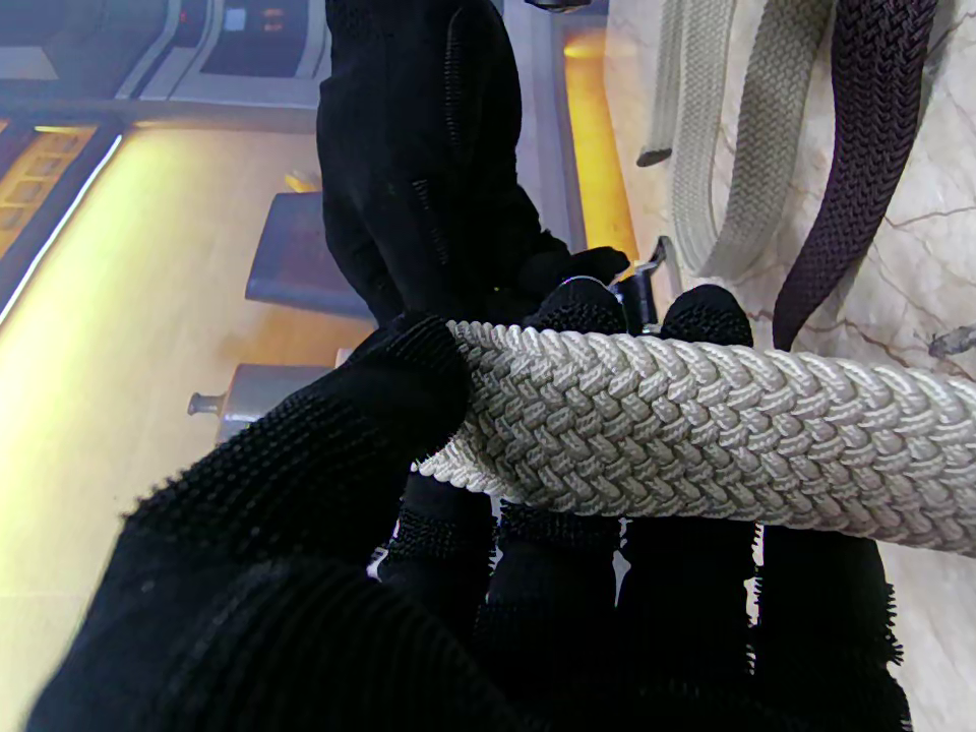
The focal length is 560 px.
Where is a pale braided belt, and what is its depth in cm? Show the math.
Location: (622, 425)
Endpoints: (816, 527), (850, 361)
Apparent span = sqrt((850 - 816)**2 + (527 - 361)**2) = 169 px
Real span ~ 3.0 cm
Depth = focal length * real span / apparent span = 560 * 3.0 / 169 = 9.9 cm
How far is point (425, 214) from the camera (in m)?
0.15
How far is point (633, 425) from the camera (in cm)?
9.7
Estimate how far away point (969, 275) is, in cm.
19.0
